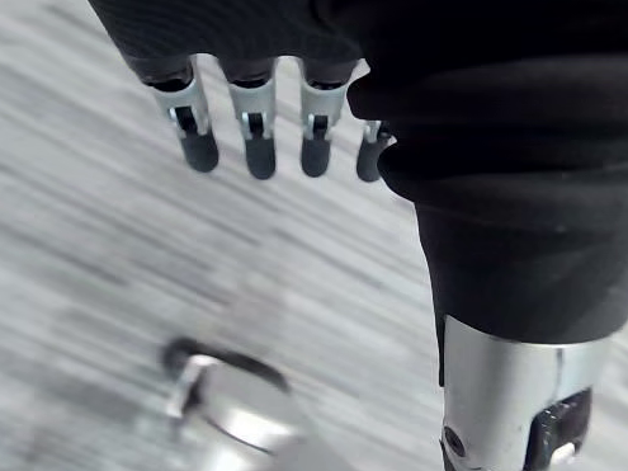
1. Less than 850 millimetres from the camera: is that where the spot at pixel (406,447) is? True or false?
True.
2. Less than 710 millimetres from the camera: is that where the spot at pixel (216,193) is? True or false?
True.
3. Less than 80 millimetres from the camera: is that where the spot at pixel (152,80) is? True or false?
False.
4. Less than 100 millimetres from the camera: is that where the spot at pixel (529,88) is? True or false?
True.
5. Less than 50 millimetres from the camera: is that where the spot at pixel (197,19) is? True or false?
False.
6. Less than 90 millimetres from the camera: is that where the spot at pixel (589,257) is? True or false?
True.
